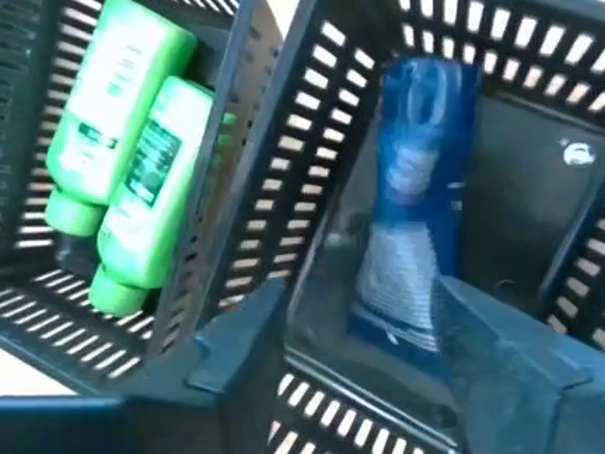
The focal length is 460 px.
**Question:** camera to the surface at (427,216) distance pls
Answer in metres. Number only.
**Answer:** 0.14

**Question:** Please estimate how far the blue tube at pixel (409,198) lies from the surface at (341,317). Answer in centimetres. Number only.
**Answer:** 6

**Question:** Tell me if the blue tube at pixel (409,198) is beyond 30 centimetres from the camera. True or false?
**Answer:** False.

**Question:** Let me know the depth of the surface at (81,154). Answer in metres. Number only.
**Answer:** 0.19

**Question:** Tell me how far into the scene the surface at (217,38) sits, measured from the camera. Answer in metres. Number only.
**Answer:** 0.19

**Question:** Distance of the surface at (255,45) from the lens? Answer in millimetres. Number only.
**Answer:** 135

